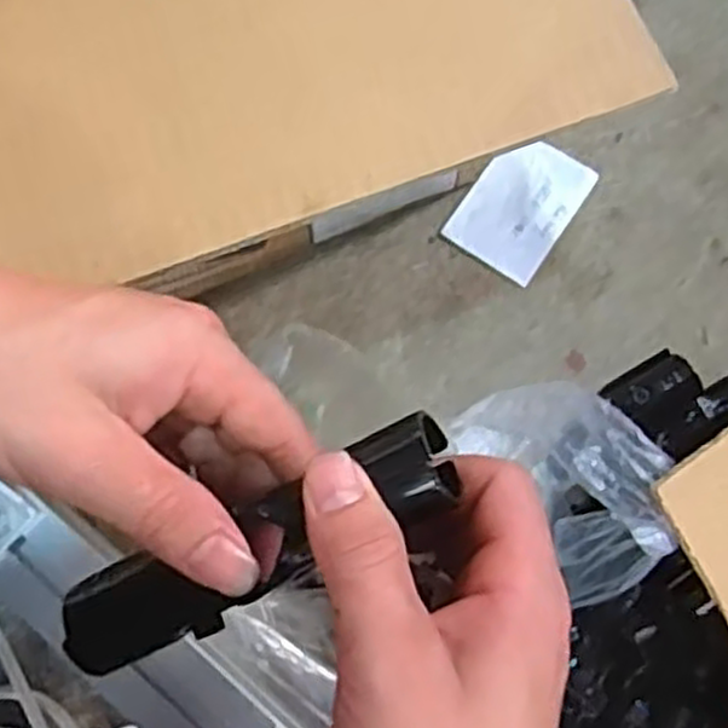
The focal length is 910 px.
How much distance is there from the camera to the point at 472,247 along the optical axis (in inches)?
23.86

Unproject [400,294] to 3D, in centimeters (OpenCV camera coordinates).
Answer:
(2.5, -4.6, 60.0)

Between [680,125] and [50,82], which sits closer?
[50,82]

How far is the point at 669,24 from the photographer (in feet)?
2.114

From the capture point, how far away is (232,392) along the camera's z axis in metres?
0.276

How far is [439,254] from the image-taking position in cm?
60.7

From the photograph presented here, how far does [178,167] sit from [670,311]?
14.82 inches

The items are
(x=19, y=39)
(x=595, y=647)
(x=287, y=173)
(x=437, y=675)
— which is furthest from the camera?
(x=595, y=647)

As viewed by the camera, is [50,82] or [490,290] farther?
[490,290]

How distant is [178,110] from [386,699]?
0.216 meters

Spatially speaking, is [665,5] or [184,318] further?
[665,5]

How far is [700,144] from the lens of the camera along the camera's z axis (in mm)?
622

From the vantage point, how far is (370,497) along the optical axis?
0.846 ft

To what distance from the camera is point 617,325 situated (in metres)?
0.586

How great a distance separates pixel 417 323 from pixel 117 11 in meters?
0.293

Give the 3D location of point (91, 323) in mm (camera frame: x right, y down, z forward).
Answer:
(-77, -12, 262)

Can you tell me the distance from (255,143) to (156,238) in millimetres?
49

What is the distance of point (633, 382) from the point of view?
0.560 metres

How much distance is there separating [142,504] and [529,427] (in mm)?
240

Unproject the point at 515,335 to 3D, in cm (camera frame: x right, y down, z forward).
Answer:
(9.9, -1.9, 58.8)

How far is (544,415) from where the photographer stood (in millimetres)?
450

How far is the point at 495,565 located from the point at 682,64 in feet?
1.650

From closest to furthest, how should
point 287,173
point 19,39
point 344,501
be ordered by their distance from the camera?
point 344,501 < point 287,173 < point 19,39
